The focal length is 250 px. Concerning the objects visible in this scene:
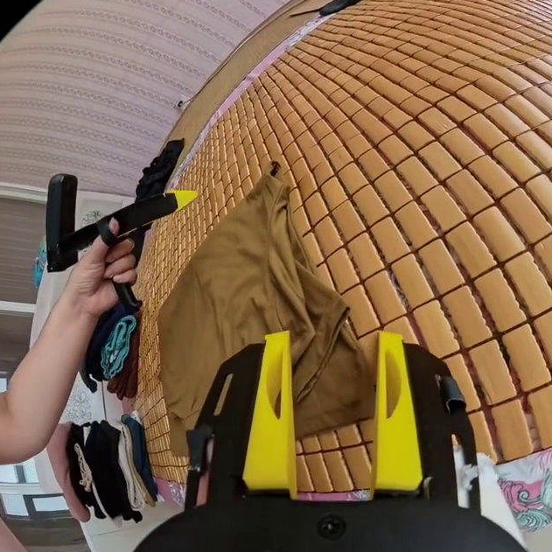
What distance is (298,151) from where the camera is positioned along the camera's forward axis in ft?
0.917

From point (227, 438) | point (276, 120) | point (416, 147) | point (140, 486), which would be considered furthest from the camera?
point (140, 486)

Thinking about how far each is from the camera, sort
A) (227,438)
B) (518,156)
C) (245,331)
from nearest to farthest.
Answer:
1. (227,438)
2. (518,156)
3. (245,331)

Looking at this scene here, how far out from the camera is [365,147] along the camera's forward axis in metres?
0.204

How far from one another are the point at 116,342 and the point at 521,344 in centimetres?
85.2

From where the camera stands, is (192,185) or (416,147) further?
(192,185)

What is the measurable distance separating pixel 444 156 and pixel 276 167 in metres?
0.197

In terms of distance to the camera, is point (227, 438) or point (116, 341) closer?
point (227, 438)

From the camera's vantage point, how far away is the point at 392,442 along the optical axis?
0.053 metres

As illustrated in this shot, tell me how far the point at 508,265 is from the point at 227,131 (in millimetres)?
567

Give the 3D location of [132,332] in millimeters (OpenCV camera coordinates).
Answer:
(-452, 148, 698)

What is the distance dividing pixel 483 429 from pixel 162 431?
60.2 cm

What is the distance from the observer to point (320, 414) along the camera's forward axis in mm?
167

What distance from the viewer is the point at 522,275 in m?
0.091

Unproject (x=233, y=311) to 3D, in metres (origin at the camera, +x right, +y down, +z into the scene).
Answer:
(-0.048, 0.038, 0.274)

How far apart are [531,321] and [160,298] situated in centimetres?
63.9

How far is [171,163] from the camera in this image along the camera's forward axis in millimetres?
858

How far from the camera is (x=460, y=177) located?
13.3 centimetres

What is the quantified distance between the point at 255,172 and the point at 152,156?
5.145 feet

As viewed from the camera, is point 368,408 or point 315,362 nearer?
point 368,408

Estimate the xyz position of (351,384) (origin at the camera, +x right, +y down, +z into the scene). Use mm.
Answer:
(52, 75, 154)

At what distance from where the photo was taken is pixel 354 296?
172 mm

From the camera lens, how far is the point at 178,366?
0.381 meters
